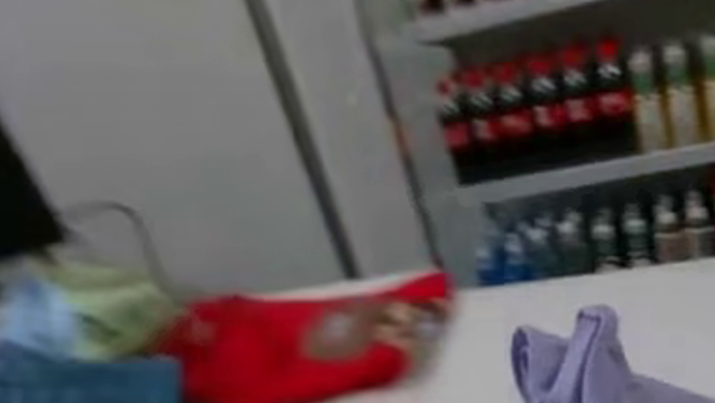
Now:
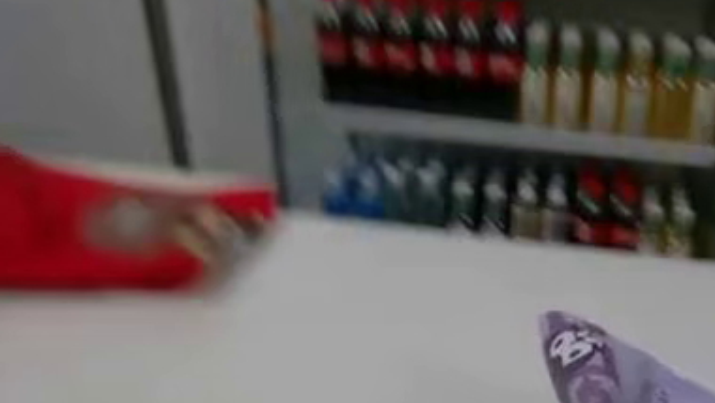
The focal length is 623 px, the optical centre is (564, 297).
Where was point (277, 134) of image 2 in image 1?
[428, 225]
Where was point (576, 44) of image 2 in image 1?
[680, 58]
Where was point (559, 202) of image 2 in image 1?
[700, 217]
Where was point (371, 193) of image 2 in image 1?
[519, 257]
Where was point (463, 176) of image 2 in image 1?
[601, 217]
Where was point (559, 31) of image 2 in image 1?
[660, 51]
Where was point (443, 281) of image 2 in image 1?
[621, 319]
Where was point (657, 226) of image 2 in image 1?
out of view
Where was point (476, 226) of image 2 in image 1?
[625, 263]
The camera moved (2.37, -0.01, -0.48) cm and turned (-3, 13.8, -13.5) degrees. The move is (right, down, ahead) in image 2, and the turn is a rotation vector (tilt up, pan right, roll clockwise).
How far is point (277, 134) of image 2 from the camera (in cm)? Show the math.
Match in image 1: (428, 225)
Lens distortion: small
With the camera's turn undone = (428, 225) rotated by (3, -13.8, 13.5) degrees = (286, 133)
Disparity in x = 286 − 277 = 9 px, too small to triangulate
Estimated depth ≈ 125.4 cm
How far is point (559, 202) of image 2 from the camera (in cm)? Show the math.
Match in image 1: (700, 217)
Lens distortion: small
With the camera's turn undone = (700, 217) rotated by (3, -13.8, 13.5) degrees = (568, 202)
Disparity in x = 568 − 559 = 9 px, too small to triangulate
Estimated depth ≈ 139.9 cm
